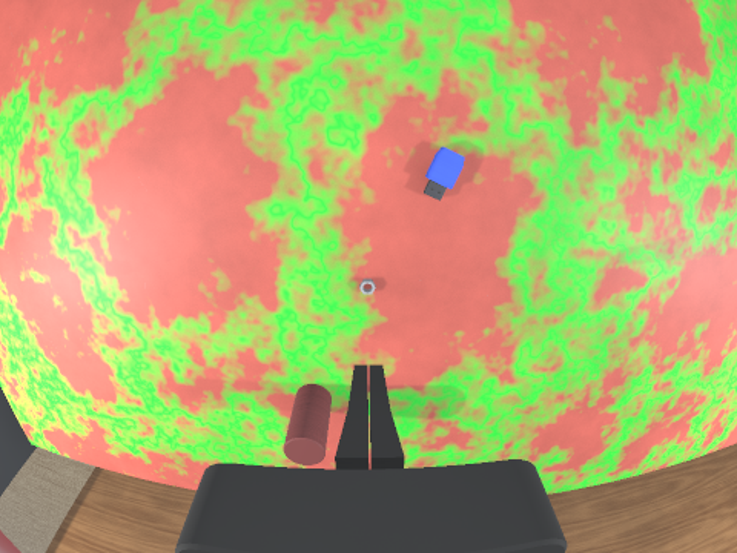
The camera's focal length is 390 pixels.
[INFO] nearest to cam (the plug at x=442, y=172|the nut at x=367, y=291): plug
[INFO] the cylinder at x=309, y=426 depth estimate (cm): 25.6
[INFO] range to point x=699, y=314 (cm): 28.1
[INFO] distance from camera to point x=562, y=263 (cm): 26.3
